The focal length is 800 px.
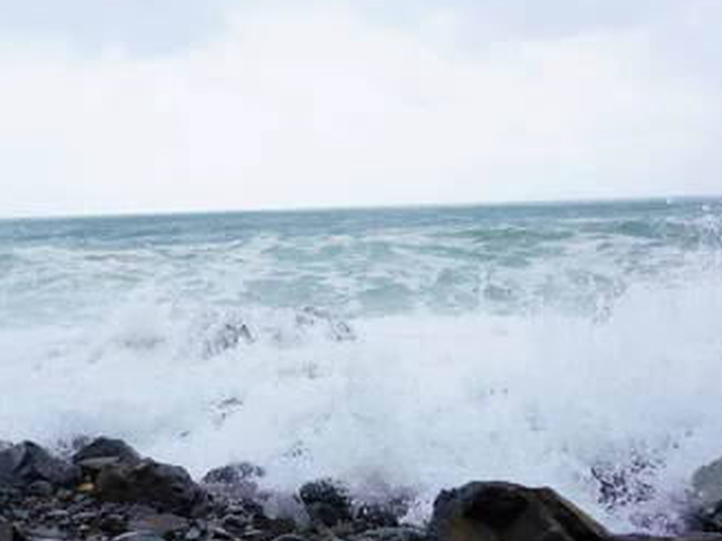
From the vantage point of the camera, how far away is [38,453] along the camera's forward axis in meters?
5.41

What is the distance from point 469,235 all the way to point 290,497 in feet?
50.6

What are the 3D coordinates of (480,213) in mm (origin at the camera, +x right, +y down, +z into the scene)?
(6054, -2917, 41087)

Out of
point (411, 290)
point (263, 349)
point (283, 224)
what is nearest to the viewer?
point (263, 349)

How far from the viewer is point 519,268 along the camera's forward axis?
1518 cm

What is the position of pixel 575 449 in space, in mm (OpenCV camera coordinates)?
(1355, 1135, 5126)

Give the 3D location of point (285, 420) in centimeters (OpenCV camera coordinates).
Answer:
(-55, 110, 583)

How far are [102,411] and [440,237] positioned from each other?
549 inches

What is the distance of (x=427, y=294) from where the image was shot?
12821 millimetres

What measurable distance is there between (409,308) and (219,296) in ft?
11.0

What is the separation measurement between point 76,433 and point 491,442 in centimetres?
348

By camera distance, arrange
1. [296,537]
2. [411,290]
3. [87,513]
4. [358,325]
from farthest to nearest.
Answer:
[411,290]
[358,325]
[87,513]
[296,537]

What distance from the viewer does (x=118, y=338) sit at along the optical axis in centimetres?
895

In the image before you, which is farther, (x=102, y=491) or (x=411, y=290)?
(x=411, y=290)

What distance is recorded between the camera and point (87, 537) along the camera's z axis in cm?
401

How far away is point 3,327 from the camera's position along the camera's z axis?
11.1m

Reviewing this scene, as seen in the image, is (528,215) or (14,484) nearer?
(14,484)

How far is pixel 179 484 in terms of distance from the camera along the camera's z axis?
4.71m

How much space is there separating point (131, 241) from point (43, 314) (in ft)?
40.7

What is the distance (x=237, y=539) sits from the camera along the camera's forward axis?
3932 millimetres

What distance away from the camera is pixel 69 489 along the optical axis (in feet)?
16.7

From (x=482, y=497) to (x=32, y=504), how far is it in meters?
3.31

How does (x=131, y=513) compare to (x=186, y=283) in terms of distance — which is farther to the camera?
(x=186, y=283)
